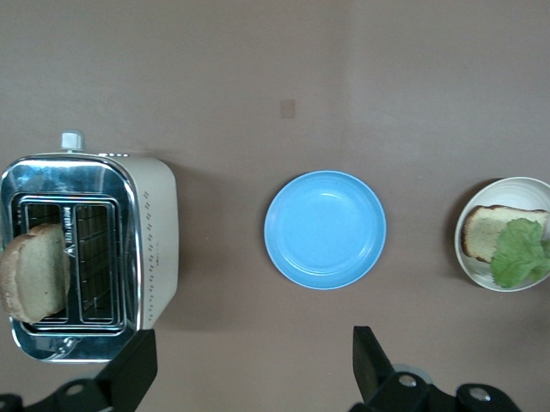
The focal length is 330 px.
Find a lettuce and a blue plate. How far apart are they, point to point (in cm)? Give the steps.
Lettuce: pixel (522, 255), depth ≈ 51.1 cm
Blue plate: pixel (325, 219), depth ≈ 55.3 cm
Gap in the image plane ≈ 30.5 cm
Depth gap = 55.3 - 51.1 = 4.2 cm
Distance = √(gap in the image plane² + depth gap²) = √(30.5² + 4.2²) = 30.8 cm
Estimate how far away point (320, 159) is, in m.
0.547
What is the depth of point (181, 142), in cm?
53.5
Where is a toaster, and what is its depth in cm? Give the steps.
Pixel: (113, 202)
Opposite edges: (89, 154), (89, 361)
Size in the image = 361 - 154 = 207 px
Physical size ≈ 24.7 cm
Depth = focal length · physical size / size in the image = 330 · 24.7 / 207 = 39.4 cm
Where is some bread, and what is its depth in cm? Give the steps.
Pixel: (35, 261)
Opposite edges: (34, 227), (34, 322)
Size in the image = 322 - 227 = 95 px
Physical size ≈ 10.3 cm
Depth = focal length · physical size / size in the image = 330 · 10.3 / 95 = 35.8 cm
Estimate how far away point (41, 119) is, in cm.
52.3
